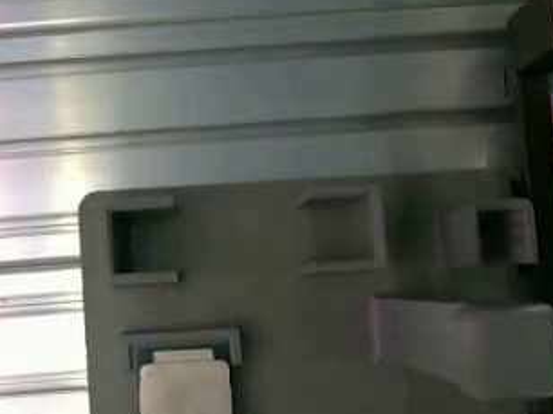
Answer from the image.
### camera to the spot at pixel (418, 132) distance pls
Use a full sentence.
The depth of the spot at pixel (418, 132) is 14.9 inches.

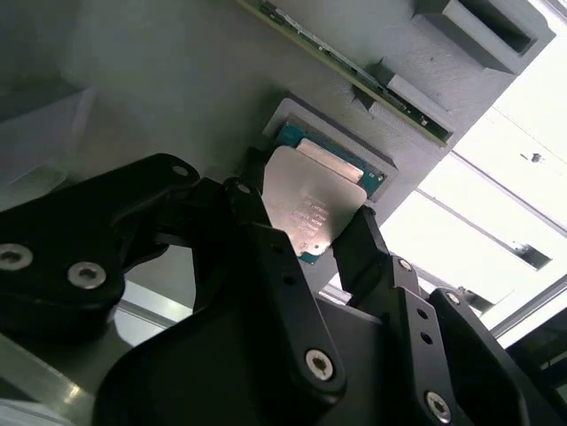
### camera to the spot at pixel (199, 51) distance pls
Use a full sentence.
The depth of the spot at pixel (199, 51) is 5.4 inches.

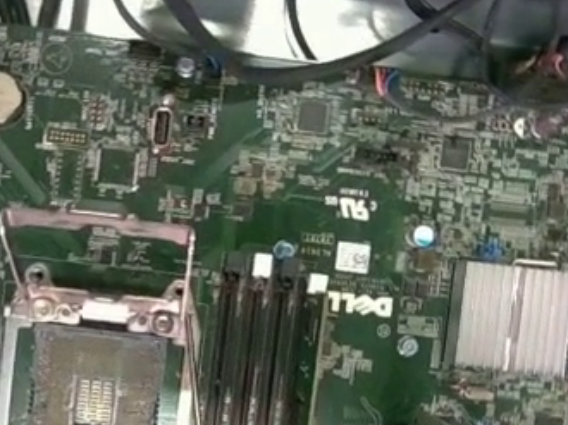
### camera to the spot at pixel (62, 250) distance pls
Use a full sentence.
The depth of the spot at pixel (62, 250) is 10.2 inches.

